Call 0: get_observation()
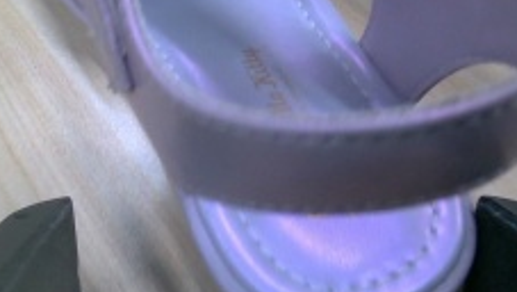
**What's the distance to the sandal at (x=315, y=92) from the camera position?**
around 116 mm

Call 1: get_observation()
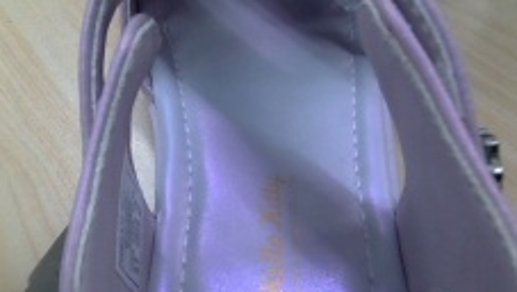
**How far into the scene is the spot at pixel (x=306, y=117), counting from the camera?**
around 116 mm

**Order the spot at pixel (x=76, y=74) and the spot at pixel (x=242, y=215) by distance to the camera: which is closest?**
the spot at pixel (x=242, y=215)

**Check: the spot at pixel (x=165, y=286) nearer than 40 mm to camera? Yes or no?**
no

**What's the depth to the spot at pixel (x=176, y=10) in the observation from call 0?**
around 131 mm

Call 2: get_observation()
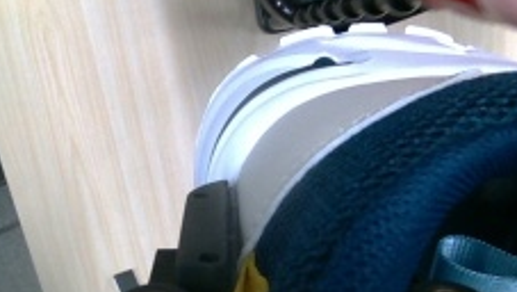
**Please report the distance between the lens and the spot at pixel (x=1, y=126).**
around 442 mm

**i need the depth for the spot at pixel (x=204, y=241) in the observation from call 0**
around 95 mm

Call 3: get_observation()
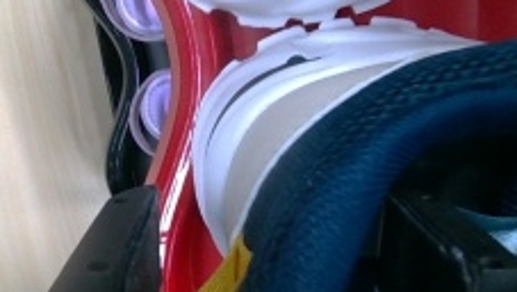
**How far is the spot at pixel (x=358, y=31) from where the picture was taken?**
around 143 mm

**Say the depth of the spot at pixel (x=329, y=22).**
around 146 mm

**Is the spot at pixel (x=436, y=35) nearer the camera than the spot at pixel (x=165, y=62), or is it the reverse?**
the spot at pixel (x=436, y=35)

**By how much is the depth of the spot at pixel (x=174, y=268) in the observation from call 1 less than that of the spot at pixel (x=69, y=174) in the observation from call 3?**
357 mm

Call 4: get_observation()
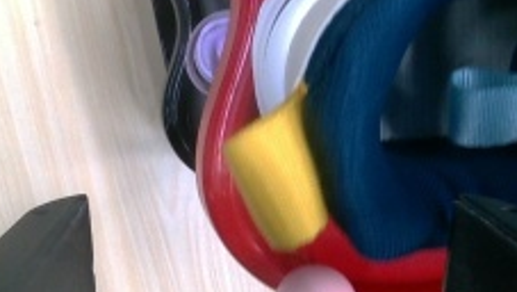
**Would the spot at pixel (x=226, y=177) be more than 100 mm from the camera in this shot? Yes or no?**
yes

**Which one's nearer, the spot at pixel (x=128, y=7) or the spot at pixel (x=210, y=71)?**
the spot at pixel (x=210, y=71)

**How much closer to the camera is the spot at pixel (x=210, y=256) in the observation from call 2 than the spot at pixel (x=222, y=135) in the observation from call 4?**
101 mm

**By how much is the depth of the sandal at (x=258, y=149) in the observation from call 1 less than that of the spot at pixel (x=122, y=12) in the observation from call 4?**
356 mm

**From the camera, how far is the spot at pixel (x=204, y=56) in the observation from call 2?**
around 465 mm

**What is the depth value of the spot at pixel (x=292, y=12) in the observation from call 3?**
around 144 mm

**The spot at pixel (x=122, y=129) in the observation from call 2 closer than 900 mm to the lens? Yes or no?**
yes

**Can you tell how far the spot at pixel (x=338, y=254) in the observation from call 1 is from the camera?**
around 89 mm

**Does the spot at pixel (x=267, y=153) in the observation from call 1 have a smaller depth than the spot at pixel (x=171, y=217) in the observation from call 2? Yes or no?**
yes

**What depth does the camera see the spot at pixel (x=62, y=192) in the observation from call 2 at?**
around 462 mm

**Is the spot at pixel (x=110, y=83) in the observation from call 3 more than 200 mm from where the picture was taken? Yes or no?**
yes

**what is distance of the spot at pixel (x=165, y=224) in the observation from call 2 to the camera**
around 487 mm

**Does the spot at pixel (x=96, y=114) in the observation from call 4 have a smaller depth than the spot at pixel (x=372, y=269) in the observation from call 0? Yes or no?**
no

